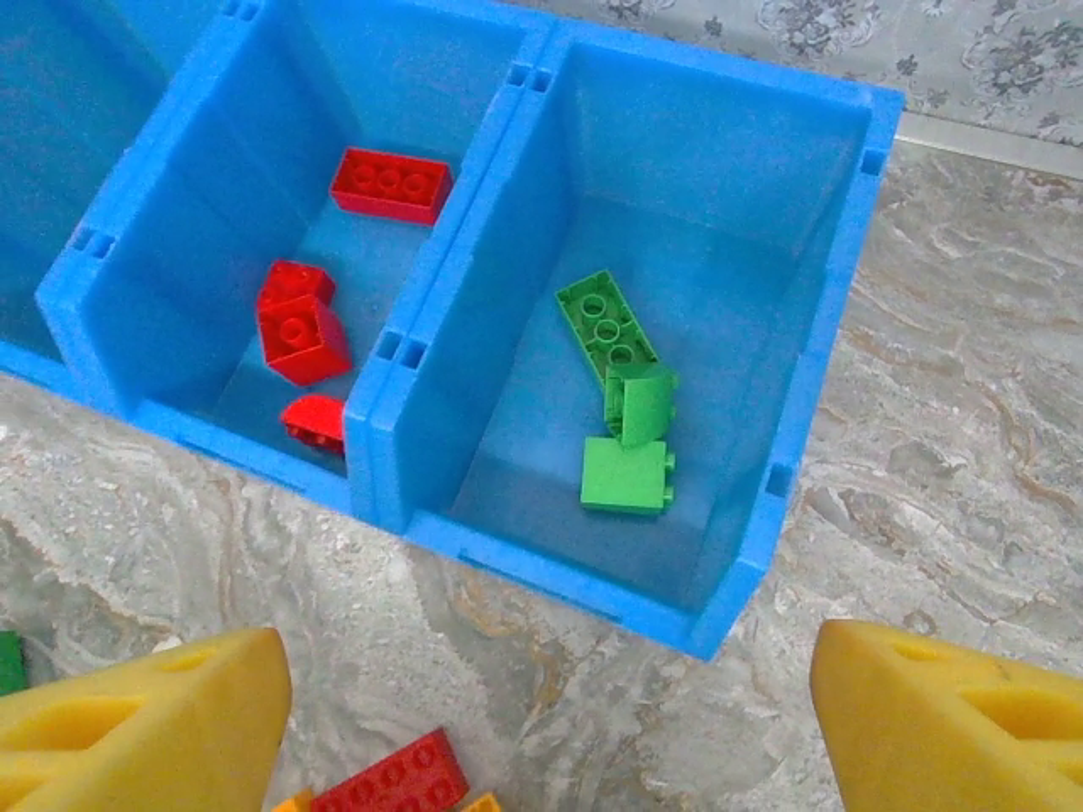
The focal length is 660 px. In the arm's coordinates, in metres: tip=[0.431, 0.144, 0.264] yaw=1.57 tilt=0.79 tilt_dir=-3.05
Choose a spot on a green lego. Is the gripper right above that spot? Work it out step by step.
Green lego: at (621, 477)
Spot straight below the gripper: (596, 648)
Error right in the picture ~ 0.016 m
Error up in the picture ~ 0.075 m
Picture right, in the arm's axes = (cos(yaw), sin(yaw)) = (cos(1.57), sin(1.57)) = (0.001, 1.000)
Picture up, in the arm's axes = (-sin(yaw), cos(yaw)) = (-1.000, 0.001)
Move = error right * picture right + error up * picture up = 0.016 * (0.001, 1.000) + 0.075 * (-1.000, 0.001) = (-0.075, 0.016) m
Target = tip + move = (0.431, 0.144) + (-0.075, 0.016) = (0.356, 0.160) m
Distance to move = sqrt((-0.075)**2 + 0.016**2) = 0.077 m
Lined up (within 0.02 m)? 0.077 >= 0.02, so no
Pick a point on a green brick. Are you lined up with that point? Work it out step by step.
Green brick: at (637, 388)
Spot straight below the gripper: (596, 648)
Error right in the picture ~ 0.025 m
Error up in the picture ~ 0.111 m
Picture right, in the arm's axes = (cos(yaw), sin(yaw)) = (cos(1.57), sin(1.57)) = (0.001, 1.000)
Picture up, in the arm's axes = (-sin(yaw), cos(yaw)) = (-1.000, 0.001)
Move = error right * picture right + error up * picture up = 0.025 * (0.001, 1.000) + 0.111 * (-1.000, 0.001) = (-0.111, 0.025) m
Target = tip + move = (0.431, 0.144) + (-0.111, 0.025) = (0.320, 0.169) m
Distance to move = sqrt((-0.111)**2 + 0.025**2) = 0.114 m
Lined up (within 0.02 m)? 0.114 >= 0.02, so no
